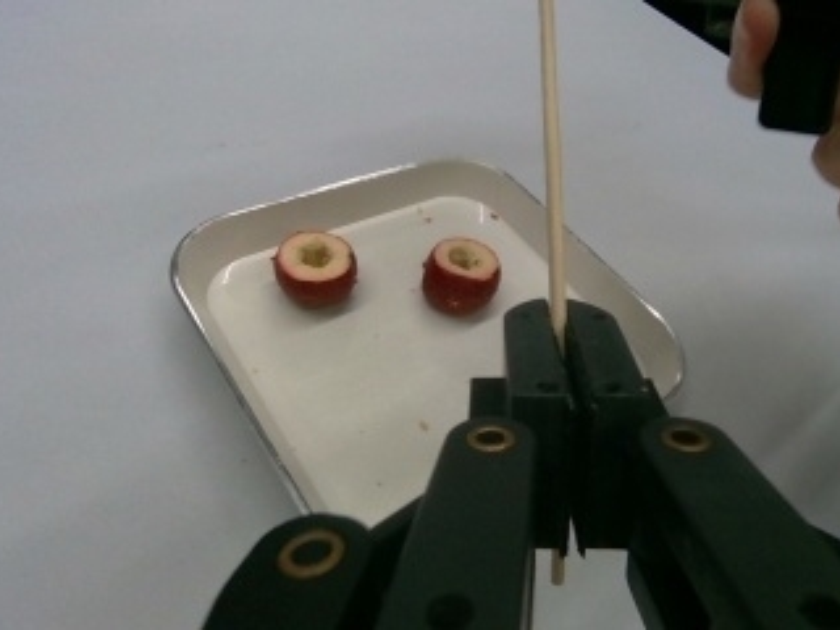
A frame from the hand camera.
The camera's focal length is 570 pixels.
Estimate the red fruit near column 313, row 261's real width, not how big it looks in the image. I need it in centimetres. Roughly is fine. Spell it out. three centimetres
Any idea how far the red fruit near column 313, row 261 is from the tray near column 347, row 374? I need it in centimetres. Roughly is fine. Spell it out. five centimetres
